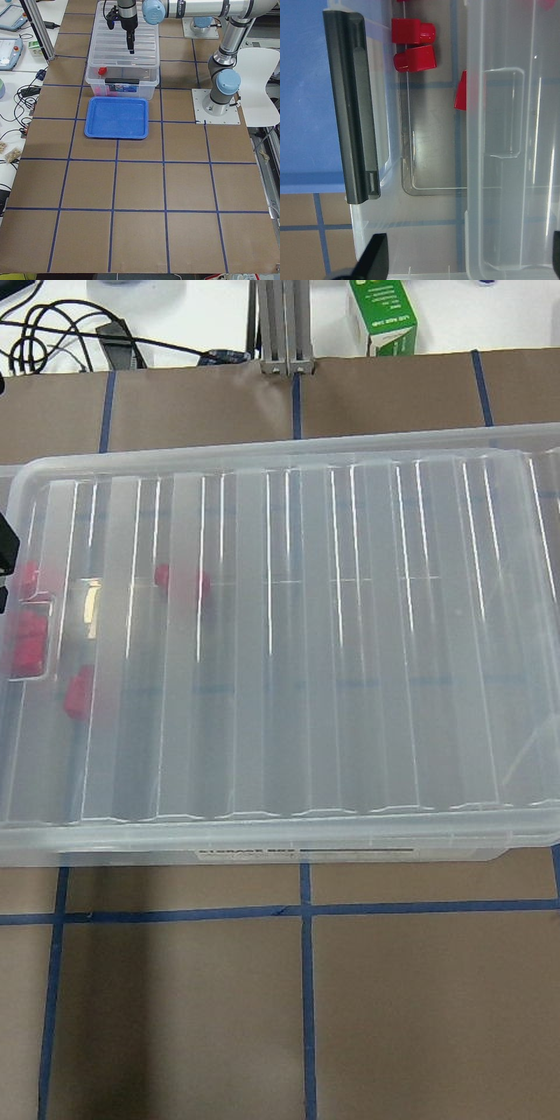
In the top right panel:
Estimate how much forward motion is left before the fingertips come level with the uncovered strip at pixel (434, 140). ~27.7 cm.
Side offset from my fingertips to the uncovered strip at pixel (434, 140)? Left by 3.5 cm.
